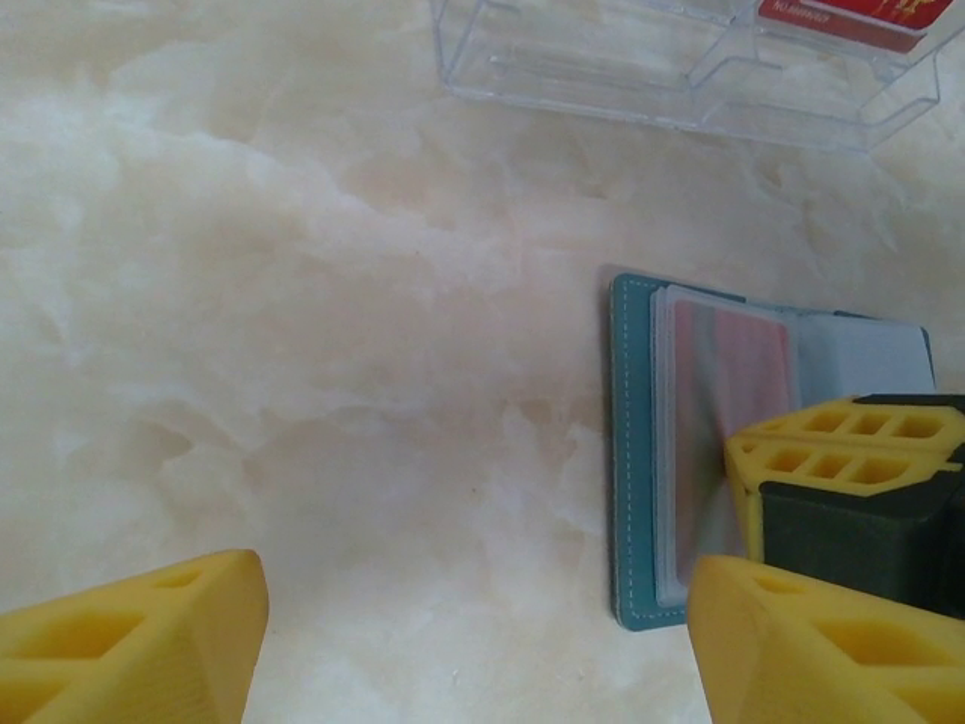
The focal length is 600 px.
Which way and how far, on each of its three axes, should the hand travel to reach the red credit card near (x=899, y=44) in centimetres? -> right: 16.7, then up: 8.5, then forward: 19.8
